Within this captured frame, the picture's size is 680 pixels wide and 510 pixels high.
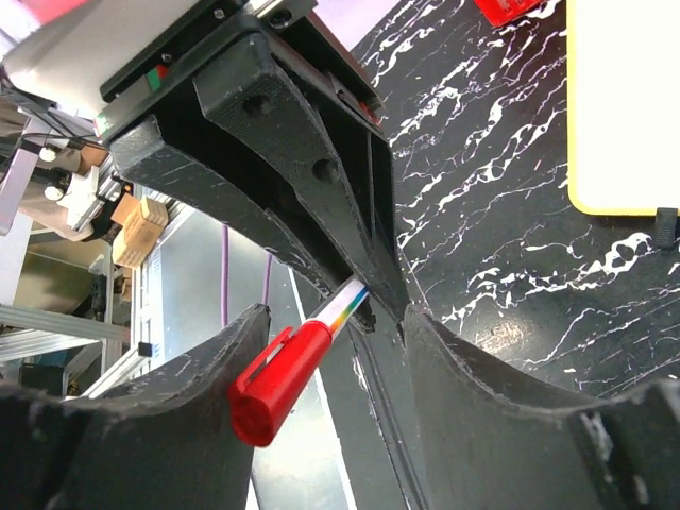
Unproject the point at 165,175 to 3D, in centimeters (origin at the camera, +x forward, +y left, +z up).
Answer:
(12.6, 5.4, 2.5)

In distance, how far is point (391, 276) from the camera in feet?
0.561

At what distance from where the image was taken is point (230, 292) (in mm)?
693

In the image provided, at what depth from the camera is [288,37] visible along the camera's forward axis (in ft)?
0.418

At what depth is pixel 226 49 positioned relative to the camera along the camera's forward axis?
105 millimetres

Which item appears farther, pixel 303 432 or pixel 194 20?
pixel 303 432

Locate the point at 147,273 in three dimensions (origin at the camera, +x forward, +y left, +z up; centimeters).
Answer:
(92.8, 44.2, -3.1)

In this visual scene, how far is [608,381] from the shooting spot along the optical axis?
0.330 m

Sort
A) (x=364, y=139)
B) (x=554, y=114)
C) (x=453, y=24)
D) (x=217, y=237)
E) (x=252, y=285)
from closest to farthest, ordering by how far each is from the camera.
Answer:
(x=364, y=139), (x=554, y=114), (x=453, y=24), (x=252, y=285), (x=217, y=237)

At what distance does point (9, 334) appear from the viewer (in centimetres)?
191.7

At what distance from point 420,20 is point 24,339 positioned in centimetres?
224.0

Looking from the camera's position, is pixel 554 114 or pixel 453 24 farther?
pixel 453 24

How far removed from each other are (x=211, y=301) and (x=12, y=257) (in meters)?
1.638

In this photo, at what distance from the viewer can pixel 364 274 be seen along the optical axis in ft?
0.527

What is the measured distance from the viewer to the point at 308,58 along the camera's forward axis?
140 mm

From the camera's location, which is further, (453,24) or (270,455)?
(453,24)

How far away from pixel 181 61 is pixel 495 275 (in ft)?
1.218

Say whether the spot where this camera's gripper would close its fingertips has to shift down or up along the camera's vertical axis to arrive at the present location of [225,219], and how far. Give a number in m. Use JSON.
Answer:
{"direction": "up", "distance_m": 0.034}

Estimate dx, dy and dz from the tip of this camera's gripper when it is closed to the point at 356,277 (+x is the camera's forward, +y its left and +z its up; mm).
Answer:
(17, -7, 12)

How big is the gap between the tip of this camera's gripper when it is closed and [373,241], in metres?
0.034

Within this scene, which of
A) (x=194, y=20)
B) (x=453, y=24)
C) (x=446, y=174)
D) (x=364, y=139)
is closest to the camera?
(x=194, y=20)

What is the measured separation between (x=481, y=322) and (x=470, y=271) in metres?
0.056

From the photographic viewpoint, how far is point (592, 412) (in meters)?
0.040

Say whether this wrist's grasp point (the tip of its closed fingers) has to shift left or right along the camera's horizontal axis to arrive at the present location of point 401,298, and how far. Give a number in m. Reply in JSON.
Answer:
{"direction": "right", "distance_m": 0.025}

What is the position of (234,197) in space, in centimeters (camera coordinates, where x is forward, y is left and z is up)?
(14.1, 3.7, 2.1)

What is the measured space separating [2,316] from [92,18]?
7.565 ft

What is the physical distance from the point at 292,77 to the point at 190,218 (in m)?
0.822
